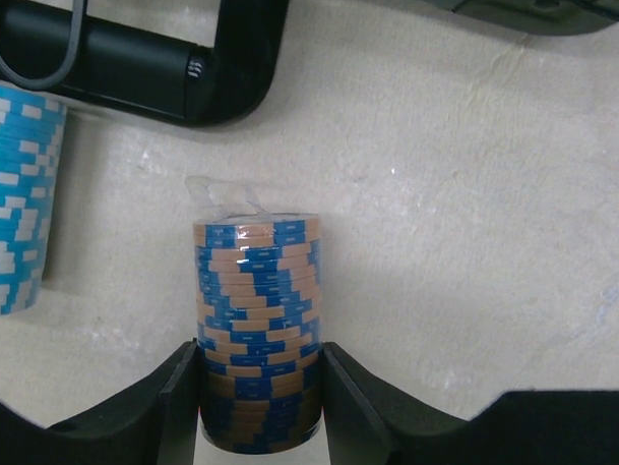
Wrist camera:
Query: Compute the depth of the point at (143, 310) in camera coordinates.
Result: roughly 0.159 metres
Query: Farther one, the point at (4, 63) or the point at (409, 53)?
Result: the point at (409, 53)
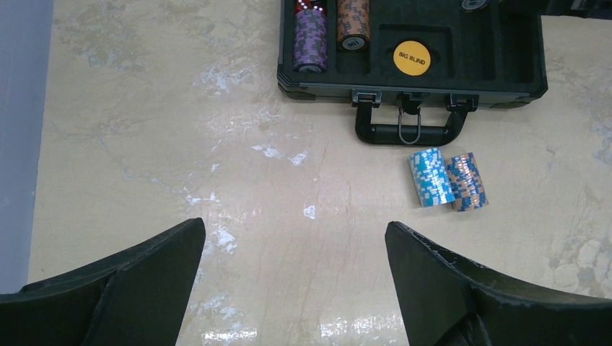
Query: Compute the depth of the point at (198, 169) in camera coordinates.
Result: roughly 0.395 metres
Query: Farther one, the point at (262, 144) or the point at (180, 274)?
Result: the point at (262, 144)
